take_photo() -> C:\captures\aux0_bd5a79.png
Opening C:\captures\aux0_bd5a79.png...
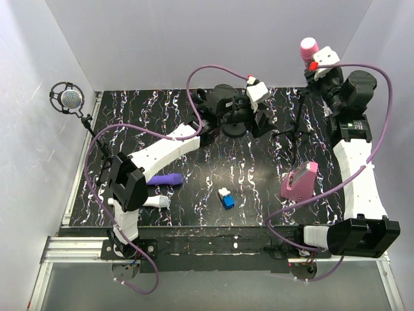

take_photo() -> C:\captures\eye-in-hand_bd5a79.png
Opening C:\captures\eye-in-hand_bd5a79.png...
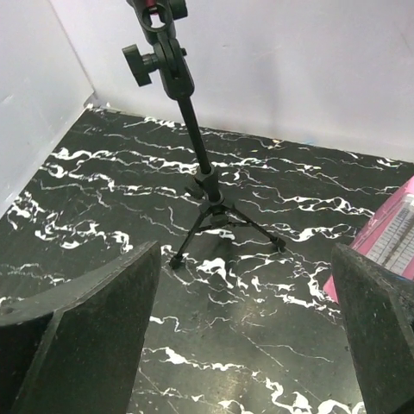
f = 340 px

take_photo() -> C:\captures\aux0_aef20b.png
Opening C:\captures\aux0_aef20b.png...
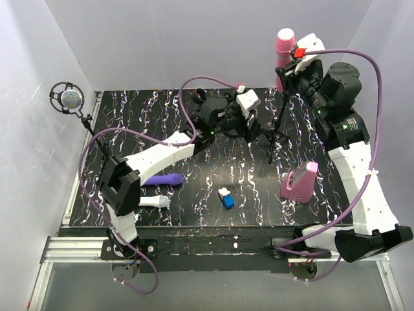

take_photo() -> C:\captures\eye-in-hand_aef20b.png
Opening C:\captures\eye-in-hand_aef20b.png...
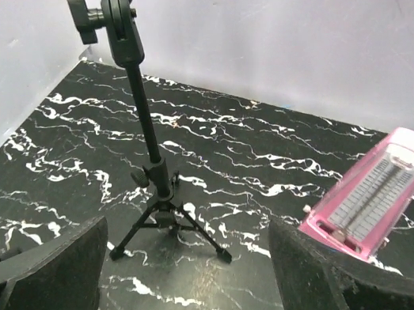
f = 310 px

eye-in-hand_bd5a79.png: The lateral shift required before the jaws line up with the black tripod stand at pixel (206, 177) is 0.044 m left.
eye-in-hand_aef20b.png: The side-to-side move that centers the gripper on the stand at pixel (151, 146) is 0.035 m left.
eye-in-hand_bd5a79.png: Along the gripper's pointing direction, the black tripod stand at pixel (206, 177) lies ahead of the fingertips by 0.172 m.
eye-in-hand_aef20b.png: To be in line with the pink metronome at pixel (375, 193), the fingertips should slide 0.179 m right.
